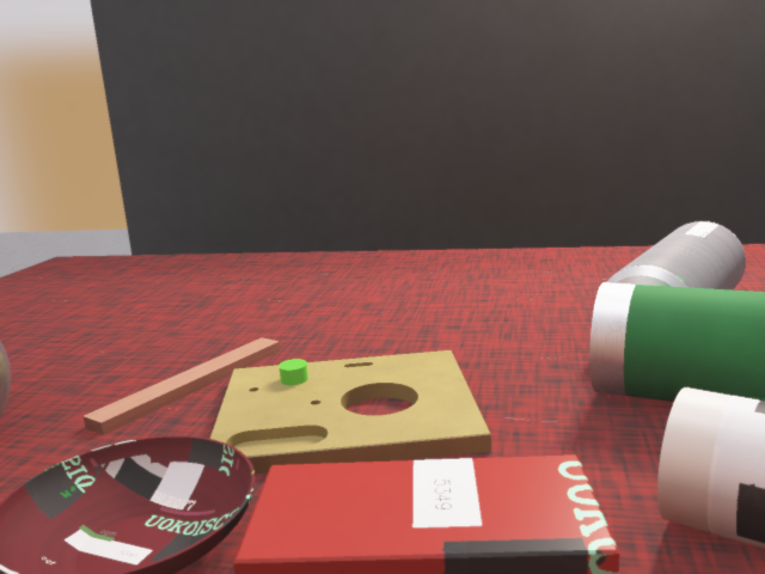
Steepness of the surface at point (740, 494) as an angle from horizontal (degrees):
81
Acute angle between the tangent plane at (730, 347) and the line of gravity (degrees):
22
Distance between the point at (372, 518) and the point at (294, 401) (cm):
14.0
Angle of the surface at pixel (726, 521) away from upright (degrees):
21
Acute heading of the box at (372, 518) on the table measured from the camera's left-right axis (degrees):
3
